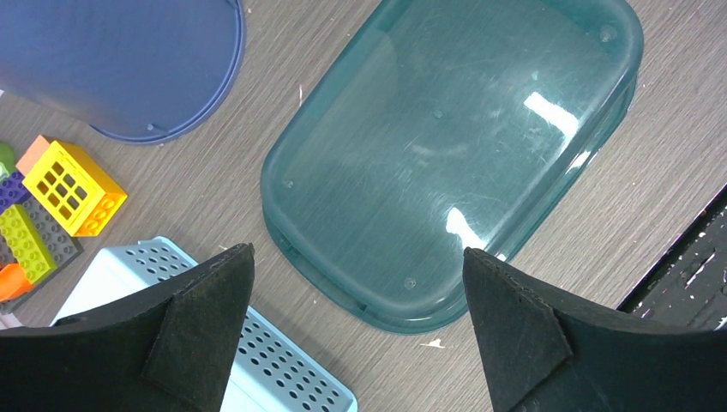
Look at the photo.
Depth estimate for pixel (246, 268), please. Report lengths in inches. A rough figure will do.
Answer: 5 in
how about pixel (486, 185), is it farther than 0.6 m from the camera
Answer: nope
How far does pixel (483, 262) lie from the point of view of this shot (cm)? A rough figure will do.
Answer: 12 cm
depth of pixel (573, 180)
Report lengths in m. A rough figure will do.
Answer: 0.35 m
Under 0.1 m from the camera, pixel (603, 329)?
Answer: yep
